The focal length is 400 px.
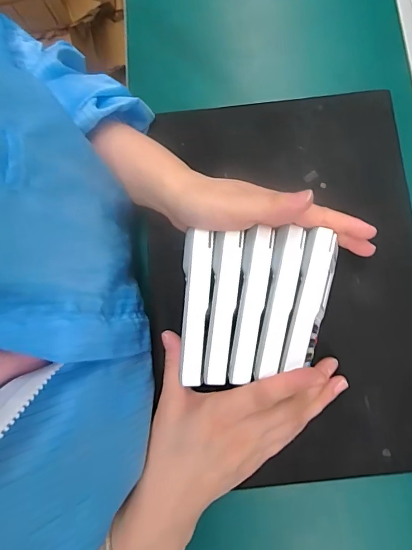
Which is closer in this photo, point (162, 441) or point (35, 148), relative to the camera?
point (35, 148)

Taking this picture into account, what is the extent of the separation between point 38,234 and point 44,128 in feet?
0.219

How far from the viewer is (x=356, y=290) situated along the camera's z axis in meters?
0.341

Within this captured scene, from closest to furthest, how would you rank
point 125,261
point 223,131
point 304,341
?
point 304,341 < point 125,261 < point 223,131

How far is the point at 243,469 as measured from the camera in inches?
12.52

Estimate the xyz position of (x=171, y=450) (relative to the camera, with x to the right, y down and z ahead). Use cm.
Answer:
(-1.9, 12.5, 31.3)

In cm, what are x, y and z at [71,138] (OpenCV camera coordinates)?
(-8.4, -9.2, 28.2)

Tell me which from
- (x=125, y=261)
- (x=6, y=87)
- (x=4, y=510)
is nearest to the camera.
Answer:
(x=4, y=510)

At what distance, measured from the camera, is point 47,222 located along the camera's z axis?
25.9 centimetres

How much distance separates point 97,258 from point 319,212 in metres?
0.162

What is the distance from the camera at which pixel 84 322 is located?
0.264 m

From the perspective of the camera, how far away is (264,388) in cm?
28.7

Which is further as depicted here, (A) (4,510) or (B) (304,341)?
(B) (304,341)

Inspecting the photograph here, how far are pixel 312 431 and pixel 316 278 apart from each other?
0.133 metres

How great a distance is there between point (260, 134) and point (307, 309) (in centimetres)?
19.0

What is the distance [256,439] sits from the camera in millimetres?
311

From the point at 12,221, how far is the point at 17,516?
14.8cm

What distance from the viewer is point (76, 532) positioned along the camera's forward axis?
25.0 centimetres

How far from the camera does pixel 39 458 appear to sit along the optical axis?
242 mm

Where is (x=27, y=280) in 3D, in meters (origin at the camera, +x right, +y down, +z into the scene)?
(-0.091, 0.001, 0.241)

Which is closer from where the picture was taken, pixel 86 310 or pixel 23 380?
pixel 23 380

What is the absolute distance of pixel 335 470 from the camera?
33.1 cm

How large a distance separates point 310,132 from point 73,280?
0.259m
